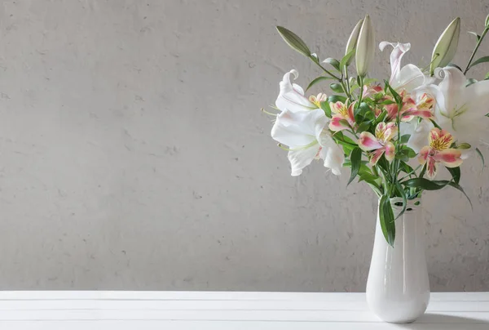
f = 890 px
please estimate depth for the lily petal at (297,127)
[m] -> approx. 1.71 meters
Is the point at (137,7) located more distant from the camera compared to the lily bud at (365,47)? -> yep
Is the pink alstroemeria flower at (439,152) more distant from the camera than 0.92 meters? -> yep
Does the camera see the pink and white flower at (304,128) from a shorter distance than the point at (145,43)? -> yep
